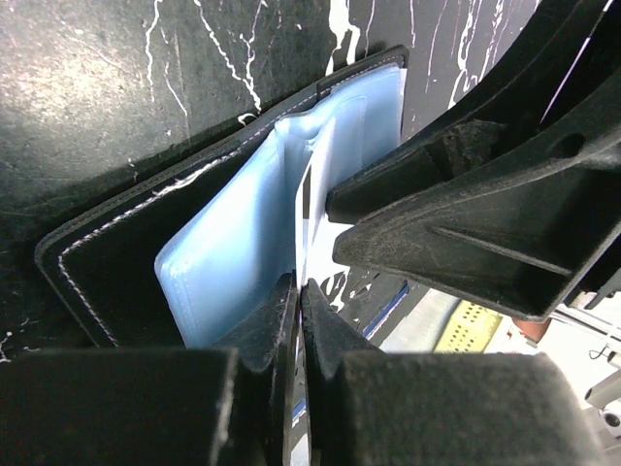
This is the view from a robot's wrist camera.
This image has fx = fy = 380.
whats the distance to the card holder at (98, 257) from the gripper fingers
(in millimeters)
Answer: Roughly 76 mm.
